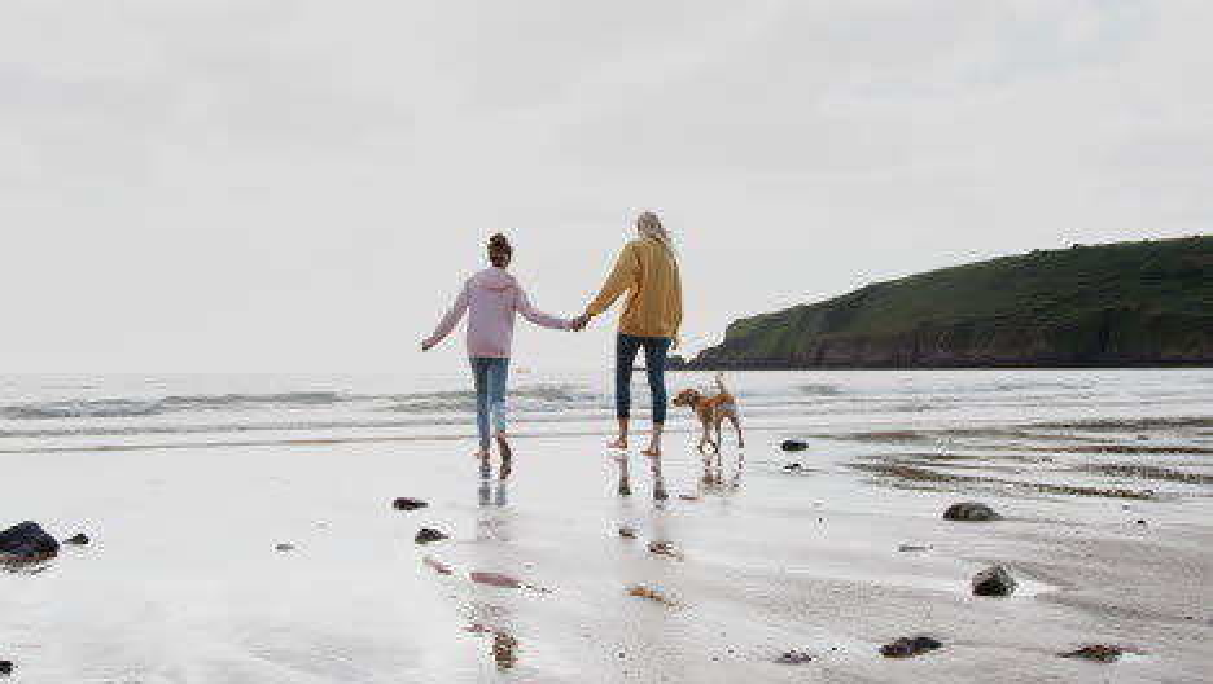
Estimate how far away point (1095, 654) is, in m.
3.160
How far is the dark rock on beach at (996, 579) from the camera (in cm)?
413.7
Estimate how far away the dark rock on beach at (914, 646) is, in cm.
326.4
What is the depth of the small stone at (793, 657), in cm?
317.6
